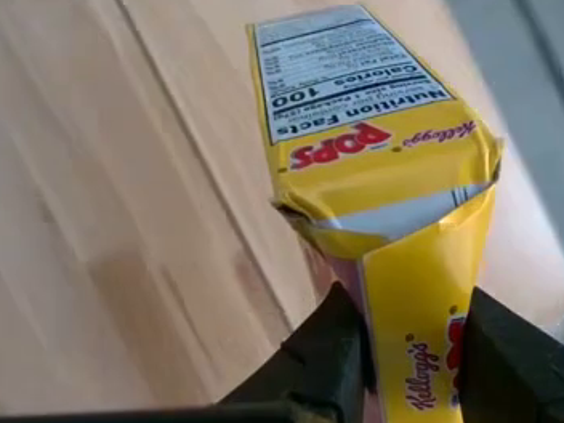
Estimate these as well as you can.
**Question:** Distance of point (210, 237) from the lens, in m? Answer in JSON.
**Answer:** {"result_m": 0.419}

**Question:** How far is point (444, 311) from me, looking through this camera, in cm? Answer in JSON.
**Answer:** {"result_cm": 8.3}

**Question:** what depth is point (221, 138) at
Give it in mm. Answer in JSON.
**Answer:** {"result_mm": 279}

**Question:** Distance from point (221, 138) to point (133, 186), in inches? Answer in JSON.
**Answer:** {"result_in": 6.0}

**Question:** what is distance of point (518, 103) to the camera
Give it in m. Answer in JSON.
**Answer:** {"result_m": 1.630}

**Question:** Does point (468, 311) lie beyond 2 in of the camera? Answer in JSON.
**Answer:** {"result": true}

